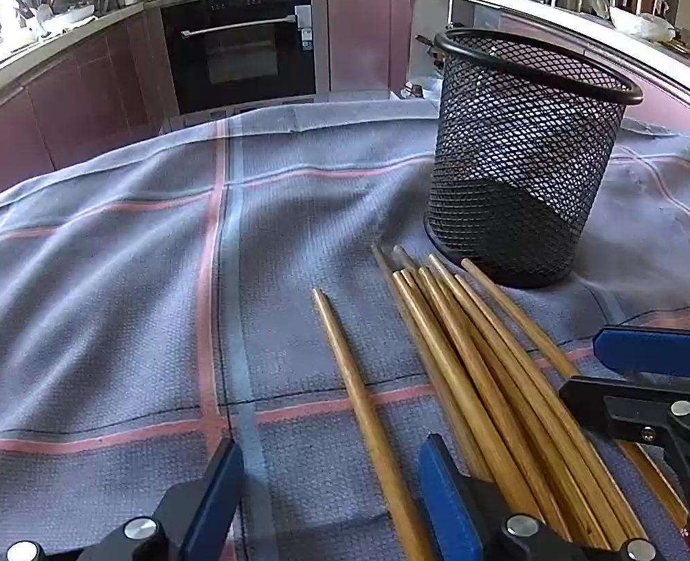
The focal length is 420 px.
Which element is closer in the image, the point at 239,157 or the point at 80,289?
the point at 80,289

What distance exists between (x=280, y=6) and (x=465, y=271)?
2.205 m

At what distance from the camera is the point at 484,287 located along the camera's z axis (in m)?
0.177

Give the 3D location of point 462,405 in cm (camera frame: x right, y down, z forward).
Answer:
(3.9, 4.0, 13.1)

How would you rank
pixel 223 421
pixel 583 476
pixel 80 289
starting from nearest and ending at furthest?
1. pixel 583 476
2. pixel 223 421
3. pixel 80 289

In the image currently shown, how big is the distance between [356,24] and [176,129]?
1.138 m

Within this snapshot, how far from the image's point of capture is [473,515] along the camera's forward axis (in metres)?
0.075

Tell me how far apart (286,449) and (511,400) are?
77mm

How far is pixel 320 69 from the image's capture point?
83.89 inches

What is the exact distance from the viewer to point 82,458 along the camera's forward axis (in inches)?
4.57

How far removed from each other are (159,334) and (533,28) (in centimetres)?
124.3

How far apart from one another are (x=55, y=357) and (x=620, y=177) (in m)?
0.372

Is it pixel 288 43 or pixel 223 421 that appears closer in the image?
pixel 223 421

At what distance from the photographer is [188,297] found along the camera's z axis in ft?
0.552

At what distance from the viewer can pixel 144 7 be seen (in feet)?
5.376

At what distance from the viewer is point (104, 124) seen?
1202 mm

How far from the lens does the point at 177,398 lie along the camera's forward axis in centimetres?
13.4

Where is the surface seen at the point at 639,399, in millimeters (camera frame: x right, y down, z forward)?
(95, 34, 108)

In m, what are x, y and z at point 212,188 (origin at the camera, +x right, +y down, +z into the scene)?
(-0.077, -0.055, 0.237)

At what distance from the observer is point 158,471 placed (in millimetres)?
116

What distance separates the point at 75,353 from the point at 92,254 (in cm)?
6.9

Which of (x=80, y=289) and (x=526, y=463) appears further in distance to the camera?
(x=80, y=289)

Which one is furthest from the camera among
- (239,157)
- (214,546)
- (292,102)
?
(292,102)
